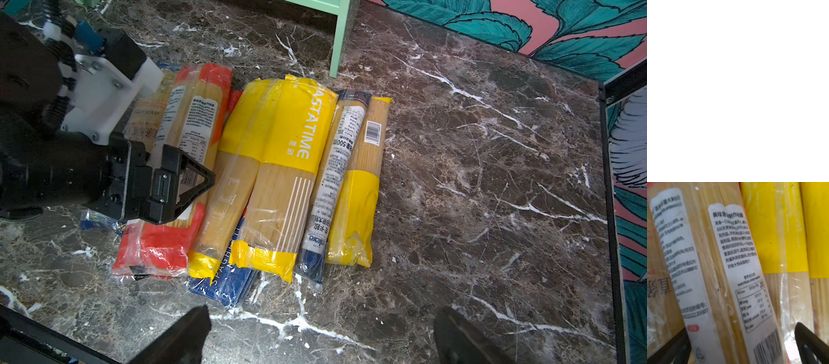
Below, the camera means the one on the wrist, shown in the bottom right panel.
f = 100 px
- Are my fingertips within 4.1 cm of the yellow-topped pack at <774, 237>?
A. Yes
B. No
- B
